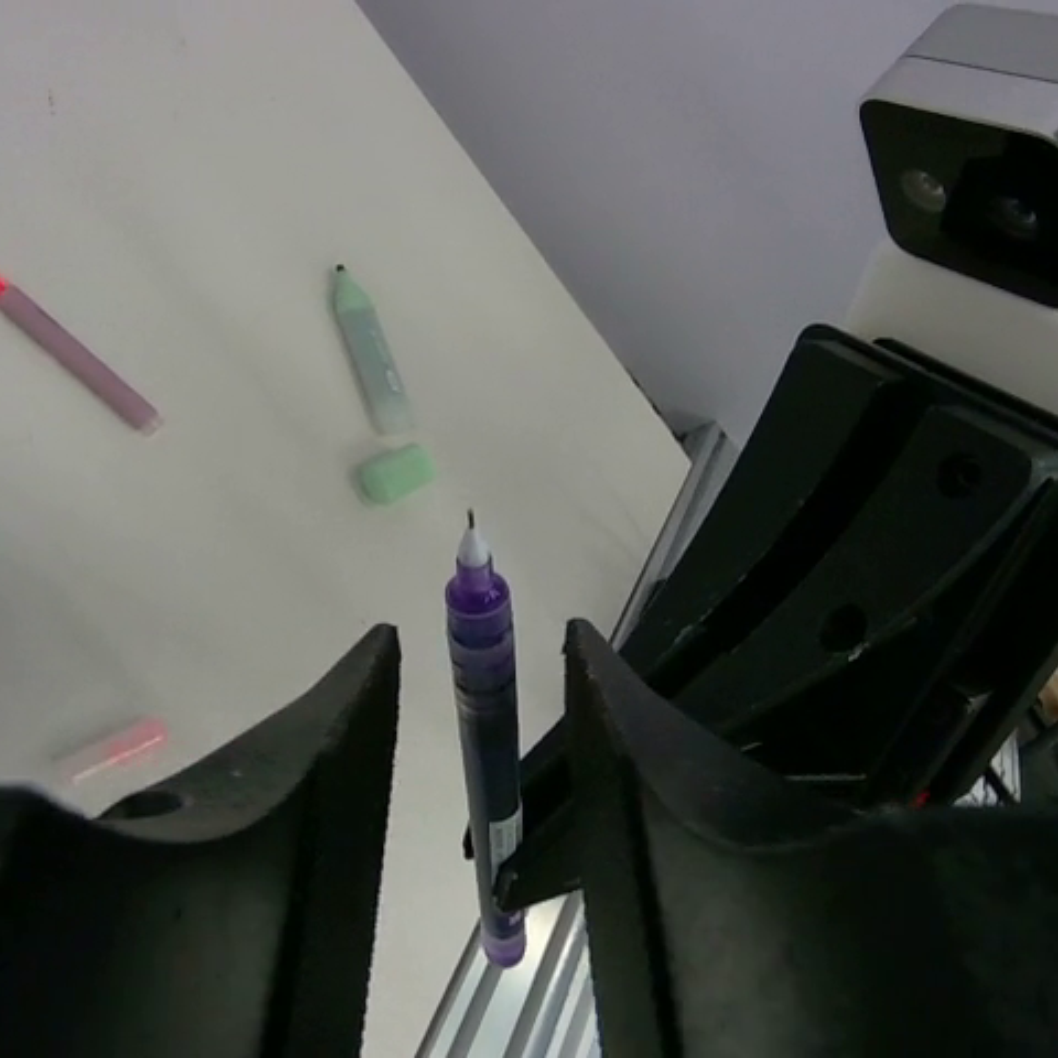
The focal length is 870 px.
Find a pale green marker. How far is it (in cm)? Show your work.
Position in the image: (386, 397)
Opposite edges: (339, 265), (398, 433)
Size in pixels = sqrt((398 - 339)^2 + (433 - 265)^2) = 178 px
Physical size: about 10.4 cm
Depth = focal length * physical size / size in pixels = 870 * 10.4 / 178 = 50.8 cm
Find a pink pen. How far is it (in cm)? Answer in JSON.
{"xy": [98, 375], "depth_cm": 36.7}
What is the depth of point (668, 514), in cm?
66.3
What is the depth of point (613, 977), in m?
0.09
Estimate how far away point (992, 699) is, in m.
0.17
